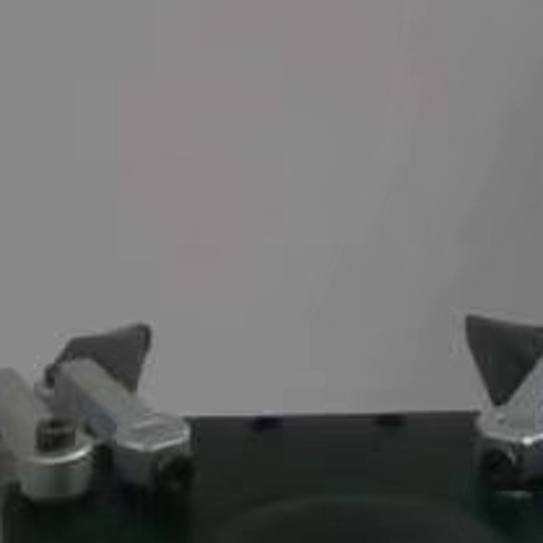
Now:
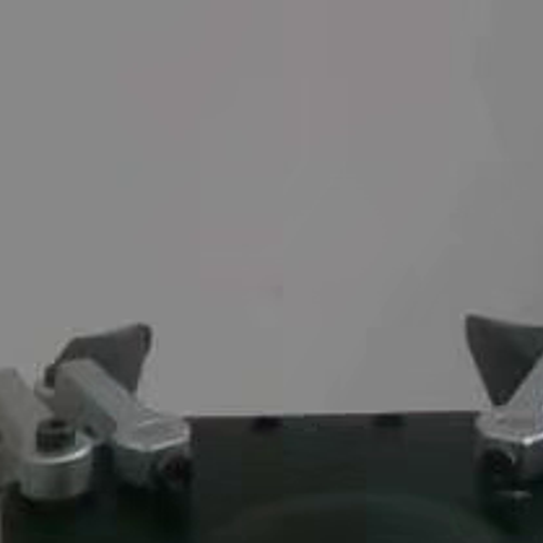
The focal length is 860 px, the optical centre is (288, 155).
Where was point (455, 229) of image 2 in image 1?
[368, 188]
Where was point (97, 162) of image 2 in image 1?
[4, 123]
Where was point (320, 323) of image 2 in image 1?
[233, 282]
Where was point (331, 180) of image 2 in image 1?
[243, 139]
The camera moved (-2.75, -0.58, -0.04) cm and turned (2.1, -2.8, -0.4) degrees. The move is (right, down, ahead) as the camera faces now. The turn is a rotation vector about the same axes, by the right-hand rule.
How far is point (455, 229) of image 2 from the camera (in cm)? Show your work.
Match in image 1: (368, 188)
Lens distortion: small
Corrected for the turn = (368, 188) rotated by (-2.1, 2.8, 0.4) degrees = (410, 221)
Parallax in x = 410 - 455 = -45 px
Pixels from centre = 410 - 288 = 122 px
Depth = (focal length * move right - pixels from centre * move ahead) / parallax = (860 * (-2.75) - 122 * (-0.04)) / (-45) = (-2365 - (-4.88)) / (-45) = -2360.12 / (-45) = 52.4 cm
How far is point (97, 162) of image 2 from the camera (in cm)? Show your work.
Match in image 1: (4, 123)
Lens distortion: small
Corrected for the turn = (4, 123) rotated by (-2.1, 2.8, 0.4) degrees = (50, 153)
Parallax in x = 50 - 97 = -47 px
Pixels from centre = 50 - 288 = -238 px
Depth = (focal length * move right - pixels from centre * move ahead) / parallax = (860 * (-2.75) - (-238) * (-0.04)) / (-47) = (-2365 - 9.52) / (-47) = -2374.52 / (-47) = 50.5 cm
